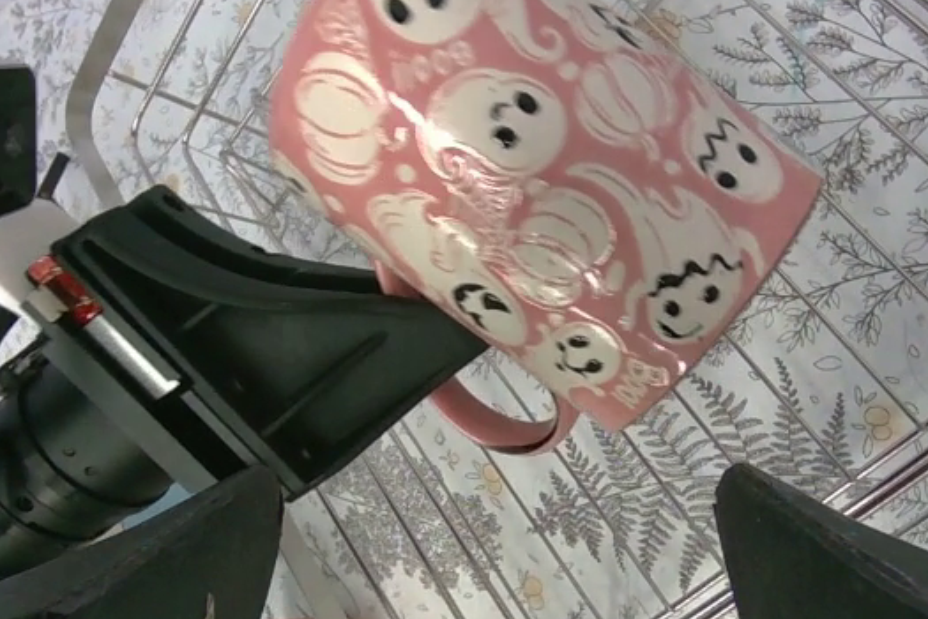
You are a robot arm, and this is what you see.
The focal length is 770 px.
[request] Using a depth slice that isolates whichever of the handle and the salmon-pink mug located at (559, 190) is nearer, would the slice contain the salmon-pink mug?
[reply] yes
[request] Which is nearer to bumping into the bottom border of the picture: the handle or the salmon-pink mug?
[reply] the handle
